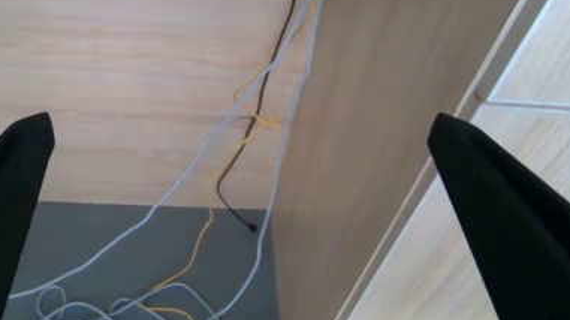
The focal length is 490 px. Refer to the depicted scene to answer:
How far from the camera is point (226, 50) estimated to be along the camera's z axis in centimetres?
94.7

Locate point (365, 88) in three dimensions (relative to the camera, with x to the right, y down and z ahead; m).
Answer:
(0.103, -0.091, 0.679)

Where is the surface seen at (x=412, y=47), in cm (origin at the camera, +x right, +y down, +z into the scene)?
(13.1, -11.7, 55.2)

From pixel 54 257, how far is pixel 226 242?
410 mm

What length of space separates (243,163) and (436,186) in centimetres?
70.9

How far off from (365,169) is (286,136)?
465 millimetres

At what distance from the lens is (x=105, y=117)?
41.06 inches

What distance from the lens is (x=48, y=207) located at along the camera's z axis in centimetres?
121.7

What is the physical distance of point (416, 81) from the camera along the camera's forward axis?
53.5 centimetres

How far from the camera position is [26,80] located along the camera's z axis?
95.2cm

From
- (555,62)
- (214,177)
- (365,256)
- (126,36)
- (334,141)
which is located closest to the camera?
(555,62)

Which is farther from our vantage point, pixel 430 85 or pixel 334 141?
pixel 334 141

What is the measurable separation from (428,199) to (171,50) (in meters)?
0.60

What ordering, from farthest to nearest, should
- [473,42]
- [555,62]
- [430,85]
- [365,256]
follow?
[365,256], [430,85], [473,42], [555,62]

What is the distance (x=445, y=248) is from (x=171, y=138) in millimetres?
684

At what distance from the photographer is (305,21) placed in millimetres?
894

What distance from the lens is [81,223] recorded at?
1.20 m

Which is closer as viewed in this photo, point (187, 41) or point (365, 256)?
point (365, 256)

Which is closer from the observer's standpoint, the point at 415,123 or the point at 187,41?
the point at 415,123

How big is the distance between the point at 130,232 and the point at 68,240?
5.96 inches

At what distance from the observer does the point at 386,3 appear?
0.62m

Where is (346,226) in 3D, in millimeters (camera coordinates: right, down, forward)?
(84, 94, 729)

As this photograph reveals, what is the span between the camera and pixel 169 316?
1100 mm
